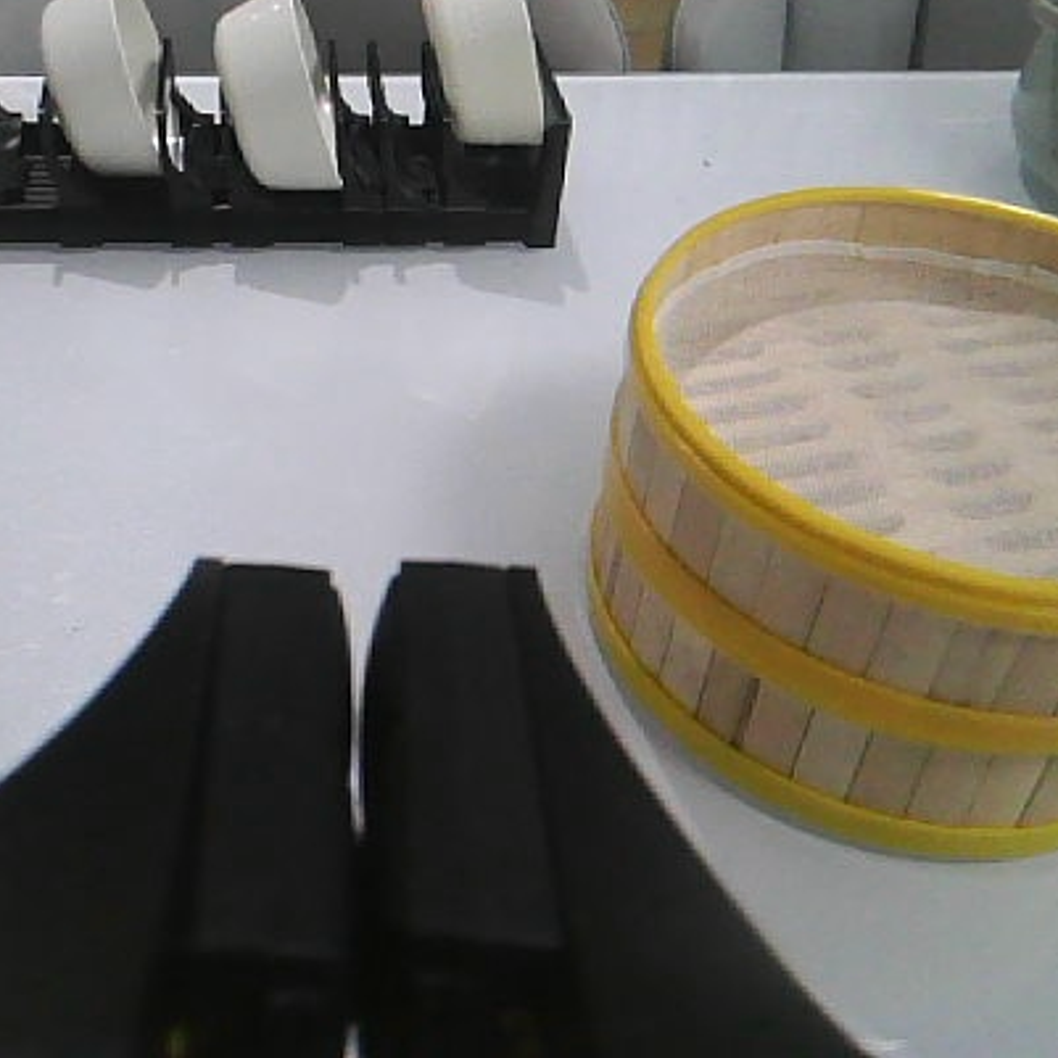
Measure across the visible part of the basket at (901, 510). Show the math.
Real size: about 24.8 cm
Opposite edges: (897, 191), (897, 848)
Apparent size = 848 - 191 = 657 px
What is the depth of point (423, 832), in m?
0.081
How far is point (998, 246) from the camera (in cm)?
51.6
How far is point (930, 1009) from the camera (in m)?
0.392
